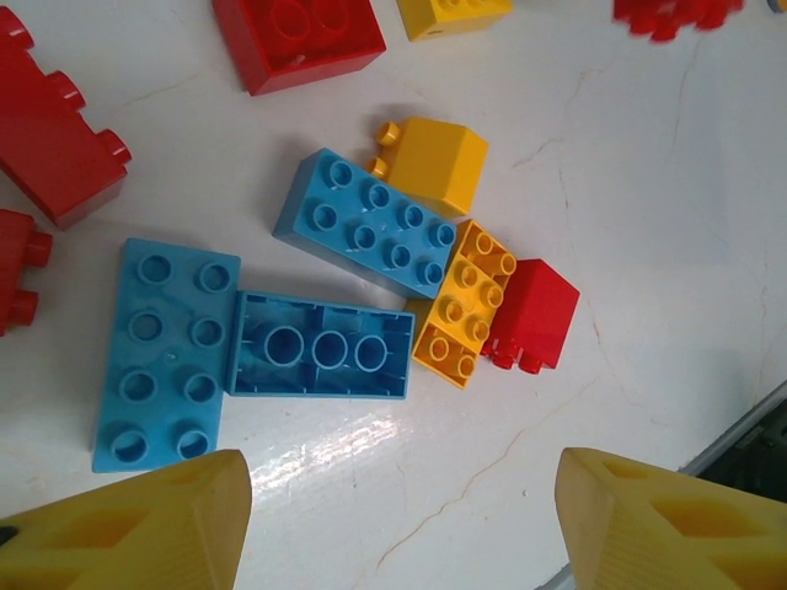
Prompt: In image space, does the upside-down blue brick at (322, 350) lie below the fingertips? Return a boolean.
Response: False.

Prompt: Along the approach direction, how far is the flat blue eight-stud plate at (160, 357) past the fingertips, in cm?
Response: The fingertips would draw level with the flat blue eight-stud plate at (160, 357) after a forward move of 4.3 cm.

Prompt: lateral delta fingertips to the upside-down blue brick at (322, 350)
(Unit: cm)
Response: The arm's lateral step to align the jaws with the upside-down blue brick at (322, 350) is 2.6 cm left.

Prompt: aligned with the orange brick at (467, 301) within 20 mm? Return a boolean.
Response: False

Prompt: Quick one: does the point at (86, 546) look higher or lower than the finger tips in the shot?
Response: The point at (86, 546) is lower in the shot.

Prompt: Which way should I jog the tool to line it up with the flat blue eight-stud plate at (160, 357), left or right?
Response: Horizontally, the flat blue eight-stud plate at (160, 357) is offset from the gripper to the left.

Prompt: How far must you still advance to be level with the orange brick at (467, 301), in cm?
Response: Looking down the gripper's axis, the fingertips are behind the orange brick at (467, 301) by 10.8 cm.

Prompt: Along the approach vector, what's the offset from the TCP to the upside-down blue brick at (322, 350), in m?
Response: Depth-wise, along the approach, the upside-down blue brick at (322, 350) lies in front of the fingers by 0.070 m.

